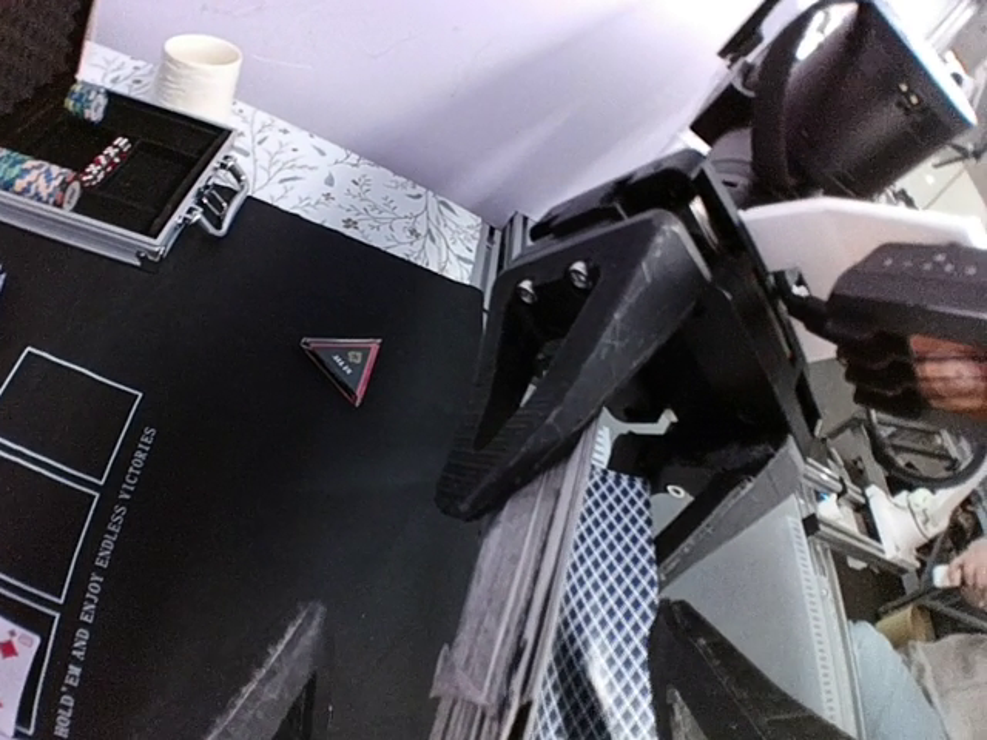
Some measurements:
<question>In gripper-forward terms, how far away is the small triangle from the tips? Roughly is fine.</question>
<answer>0.30 m</answer>
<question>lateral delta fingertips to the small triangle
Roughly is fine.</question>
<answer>left by 0.11 m</answer>
